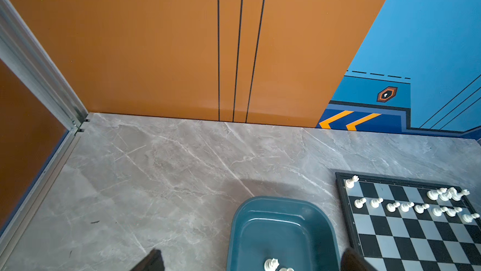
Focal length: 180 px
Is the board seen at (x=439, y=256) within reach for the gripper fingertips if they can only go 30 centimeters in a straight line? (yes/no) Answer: no
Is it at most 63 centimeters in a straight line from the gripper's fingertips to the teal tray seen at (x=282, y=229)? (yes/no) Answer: yes
